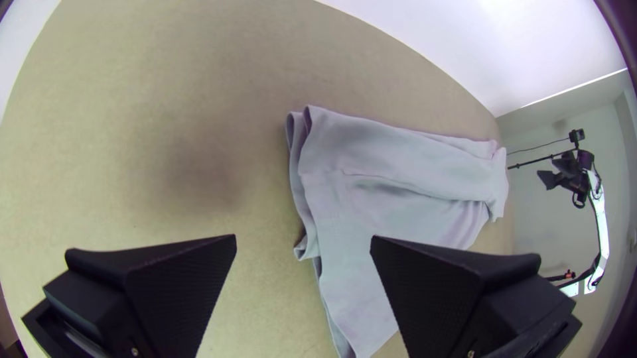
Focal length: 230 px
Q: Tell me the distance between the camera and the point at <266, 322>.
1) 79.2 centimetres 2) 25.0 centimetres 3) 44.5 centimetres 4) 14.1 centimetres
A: 4
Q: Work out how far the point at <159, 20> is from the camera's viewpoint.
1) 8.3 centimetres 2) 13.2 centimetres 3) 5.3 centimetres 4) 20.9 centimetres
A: 2
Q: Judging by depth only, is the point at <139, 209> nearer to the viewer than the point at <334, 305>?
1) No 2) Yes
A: 2
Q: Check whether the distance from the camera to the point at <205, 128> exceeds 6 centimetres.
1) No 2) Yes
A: 2
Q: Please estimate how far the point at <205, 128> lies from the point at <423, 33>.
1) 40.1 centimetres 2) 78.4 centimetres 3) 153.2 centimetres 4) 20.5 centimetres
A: 1
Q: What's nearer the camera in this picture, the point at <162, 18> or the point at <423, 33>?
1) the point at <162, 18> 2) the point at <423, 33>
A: 1
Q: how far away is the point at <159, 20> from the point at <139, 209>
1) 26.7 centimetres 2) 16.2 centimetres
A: 2
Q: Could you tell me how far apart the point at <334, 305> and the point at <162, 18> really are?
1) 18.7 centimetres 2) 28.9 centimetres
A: 2
